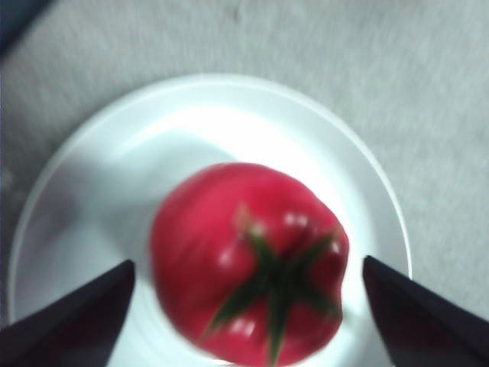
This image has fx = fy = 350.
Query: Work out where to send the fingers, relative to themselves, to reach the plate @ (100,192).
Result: 7.2 cm left / 0.9 cm up / 4.8 cm forward.
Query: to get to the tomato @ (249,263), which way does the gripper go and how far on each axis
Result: 0.1 cm left / 0.9 cm up / 1.1 cm back.
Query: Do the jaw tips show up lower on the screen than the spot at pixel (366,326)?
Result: No.
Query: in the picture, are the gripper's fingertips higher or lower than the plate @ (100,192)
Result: Lower.
